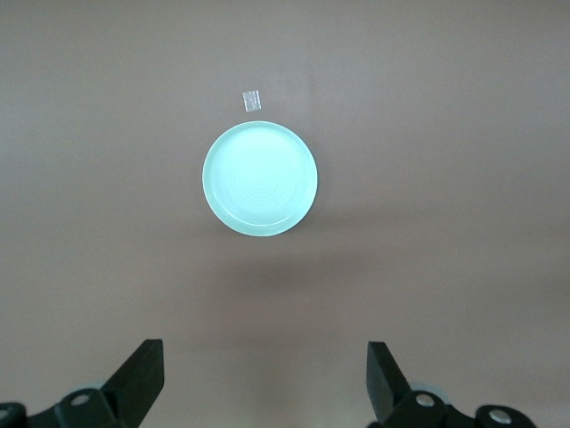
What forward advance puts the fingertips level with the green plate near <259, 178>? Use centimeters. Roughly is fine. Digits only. 42
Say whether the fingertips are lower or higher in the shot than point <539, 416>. higher
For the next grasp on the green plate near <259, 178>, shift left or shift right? left
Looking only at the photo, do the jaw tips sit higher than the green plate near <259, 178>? no
